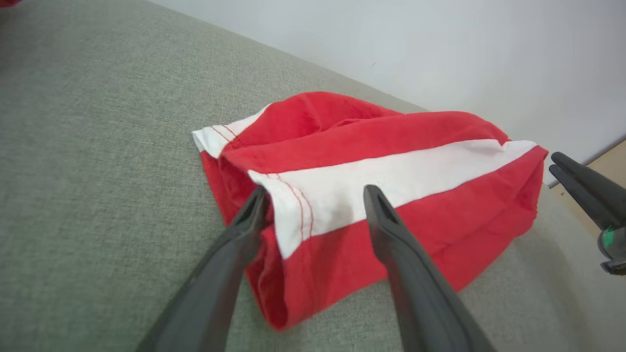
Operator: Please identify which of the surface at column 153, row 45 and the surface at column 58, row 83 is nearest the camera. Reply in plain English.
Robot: It looks like the surface at column 58, row 83 is nearer.
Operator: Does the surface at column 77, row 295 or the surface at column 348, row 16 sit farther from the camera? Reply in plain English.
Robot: Farther: the surface at column 348, row 16
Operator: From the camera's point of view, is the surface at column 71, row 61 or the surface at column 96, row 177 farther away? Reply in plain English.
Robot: Looks like the surface at column 71, row 61.
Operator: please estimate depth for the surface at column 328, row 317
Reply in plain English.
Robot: 0.119 meters.
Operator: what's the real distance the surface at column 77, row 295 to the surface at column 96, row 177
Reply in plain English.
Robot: Around 0.050 meters.
